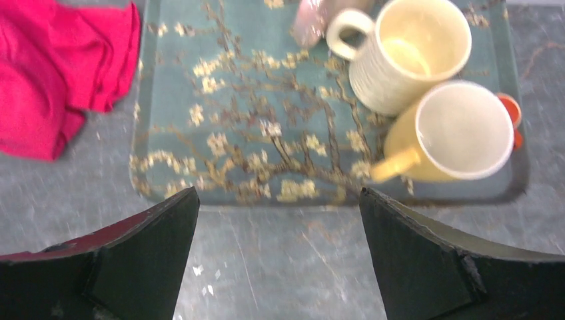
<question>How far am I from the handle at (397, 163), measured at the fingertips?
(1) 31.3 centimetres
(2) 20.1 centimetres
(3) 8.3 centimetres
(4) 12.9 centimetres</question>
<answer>(4)</answer>
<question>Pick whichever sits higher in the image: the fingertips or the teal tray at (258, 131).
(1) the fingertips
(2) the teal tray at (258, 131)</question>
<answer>(2)</answer>
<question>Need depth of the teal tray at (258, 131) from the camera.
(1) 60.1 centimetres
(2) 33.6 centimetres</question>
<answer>(2)</answer>
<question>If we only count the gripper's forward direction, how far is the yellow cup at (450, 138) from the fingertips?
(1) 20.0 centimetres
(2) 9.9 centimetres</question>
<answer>(2)</answer>
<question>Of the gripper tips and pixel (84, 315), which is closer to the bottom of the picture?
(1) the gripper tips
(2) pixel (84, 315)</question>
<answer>(2)</answer>
